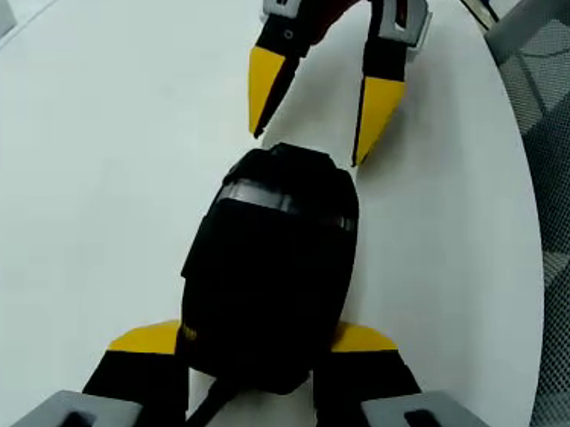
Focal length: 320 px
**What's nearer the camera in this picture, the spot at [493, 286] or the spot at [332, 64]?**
spot at [493, 286]

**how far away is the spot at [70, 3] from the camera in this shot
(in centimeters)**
28.6

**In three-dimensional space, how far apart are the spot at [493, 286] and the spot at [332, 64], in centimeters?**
20.8

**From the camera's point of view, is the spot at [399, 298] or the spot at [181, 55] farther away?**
spot at [181, 55]

